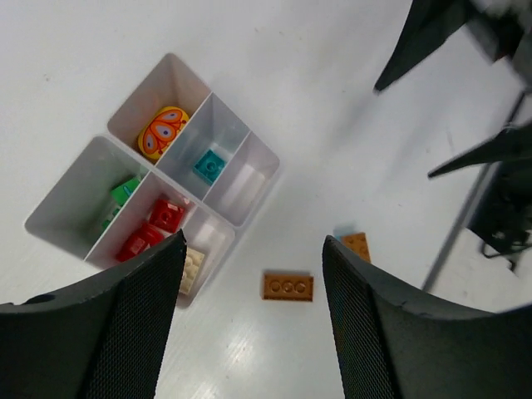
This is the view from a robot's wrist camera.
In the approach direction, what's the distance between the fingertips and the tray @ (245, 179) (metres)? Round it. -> 0.21 metres
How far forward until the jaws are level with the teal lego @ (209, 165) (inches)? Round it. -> 8 inches
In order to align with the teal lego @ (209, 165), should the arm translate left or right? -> left
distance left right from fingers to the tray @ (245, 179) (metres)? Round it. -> 0.02 metres to the left
